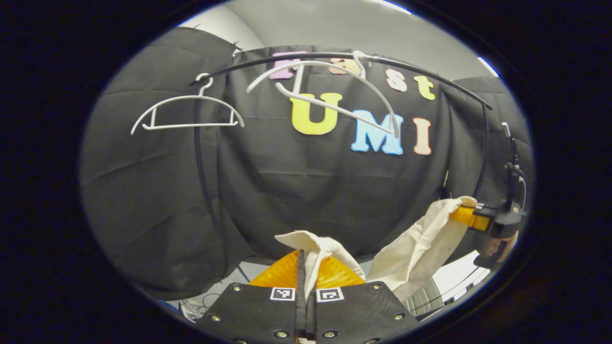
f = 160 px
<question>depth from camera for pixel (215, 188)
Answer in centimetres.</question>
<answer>90.0 cm</answer>
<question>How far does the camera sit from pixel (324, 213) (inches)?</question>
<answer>33.4 in</answer>
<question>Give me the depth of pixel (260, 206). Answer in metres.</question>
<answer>0.909 m</answer>
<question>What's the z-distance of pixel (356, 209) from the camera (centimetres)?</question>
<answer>81.0 cm</answer>
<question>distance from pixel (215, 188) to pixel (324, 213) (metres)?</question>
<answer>0.737 m</answer>
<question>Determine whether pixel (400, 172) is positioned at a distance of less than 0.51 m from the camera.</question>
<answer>no</answer>
